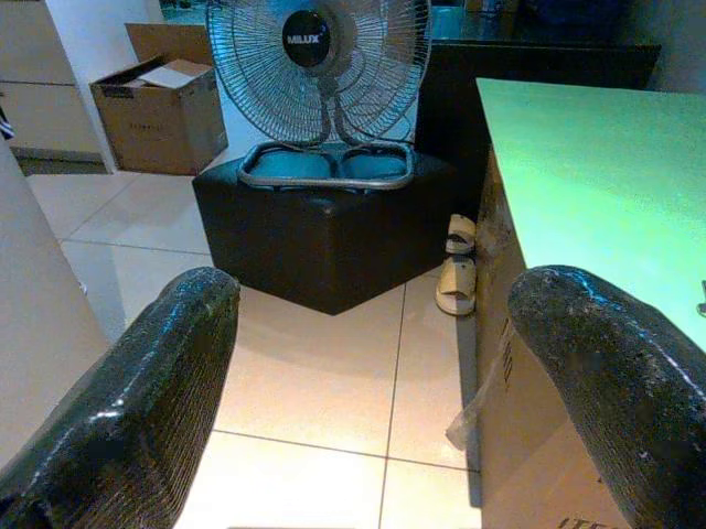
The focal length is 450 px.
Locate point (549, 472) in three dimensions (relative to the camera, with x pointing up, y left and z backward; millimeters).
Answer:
(-215, -199, -455)

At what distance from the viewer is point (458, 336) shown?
3.302 feet

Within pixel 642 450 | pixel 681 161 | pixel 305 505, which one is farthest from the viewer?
pixel 305 505

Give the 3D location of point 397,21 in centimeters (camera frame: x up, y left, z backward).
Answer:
(43.6, -8.0, -81.3)

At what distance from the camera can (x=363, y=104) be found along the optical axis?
3.097 feet

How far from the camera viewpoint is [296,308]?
3.524 ft

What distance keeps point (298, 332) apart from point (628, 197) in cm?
72.2

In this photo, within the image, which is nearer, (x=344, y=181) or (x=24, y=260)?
(x=24, y=260)

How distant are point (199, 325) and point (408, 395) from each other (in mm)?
874

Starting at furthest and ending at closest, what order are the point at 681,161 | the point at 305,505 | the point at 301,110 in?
the point at 301,110
the point at 305,505
the point at 681,161

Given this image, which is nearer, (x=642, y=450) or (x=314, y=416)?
(x=642, y=450)

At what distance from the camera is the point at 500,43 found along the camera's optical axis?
1.007 m

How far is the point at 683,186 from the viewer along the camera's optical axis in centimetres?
49.6

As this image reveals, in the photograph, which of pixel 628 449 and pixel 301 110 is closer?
pixel 628 449

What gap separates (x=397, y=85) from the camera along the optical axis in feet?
2.930

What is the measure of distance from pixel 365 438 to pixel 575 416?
0.812 m

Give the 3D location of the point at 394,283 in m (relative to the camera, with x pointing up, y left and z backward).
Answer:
(-0.058, -0.101, -1.119)

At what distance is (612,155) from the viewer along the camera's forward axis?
1.822 feet

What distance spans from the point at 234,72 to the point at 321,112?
0.194 meters

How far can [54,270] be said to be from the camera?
67.4 centimetres

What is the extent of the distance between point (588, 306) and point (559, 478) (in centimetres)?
44.3

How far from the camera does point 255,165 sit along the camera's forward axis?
102.1 cm

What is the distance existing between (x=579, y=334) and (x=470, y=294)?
1.007 meters
